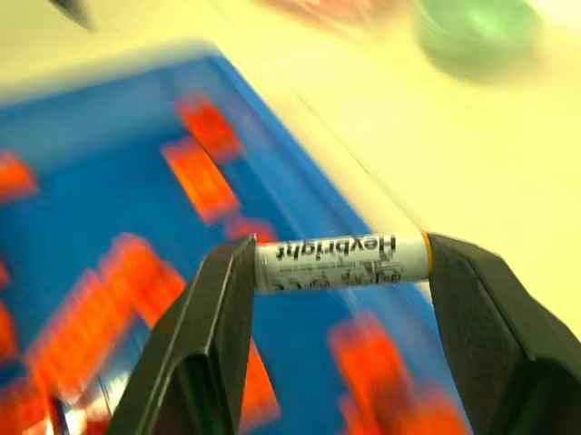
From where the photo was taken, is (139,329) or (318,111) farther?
(318,111)

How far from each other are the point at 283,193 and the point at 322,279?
0.171m

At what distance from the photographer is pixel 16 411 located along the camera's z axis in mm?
177

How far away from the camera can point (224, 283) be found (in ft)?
0.232

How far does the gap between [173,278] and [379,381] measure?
13.4 cm

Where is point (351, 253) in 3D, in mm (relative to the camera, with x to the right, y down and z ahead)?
(18, 10, 96)

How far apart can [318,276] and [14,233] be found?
24.8 cm

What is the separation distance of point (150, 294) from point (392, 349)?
0.470 feet

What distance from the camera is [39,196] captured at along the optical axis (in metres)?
0.266

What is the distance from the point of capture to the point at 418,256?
0.307 feet

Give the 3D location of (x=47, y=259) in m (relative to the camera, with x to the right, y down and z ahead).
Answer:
(-0.156, 0.028, 0.233)

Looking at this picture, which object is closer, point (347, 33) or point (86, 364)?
point (86, 364)

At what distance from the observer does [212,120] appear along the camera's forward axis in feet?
0.995

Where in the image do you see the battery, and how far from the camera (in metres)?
[339,261], 0.095 metres

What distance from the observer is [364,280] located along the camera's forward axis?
96 mm

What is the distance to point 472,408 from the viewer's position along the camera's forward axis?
0.228 ft

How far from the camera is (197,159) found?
0.927 ft

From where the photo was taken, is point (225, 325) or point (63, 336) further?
point (63, 336)
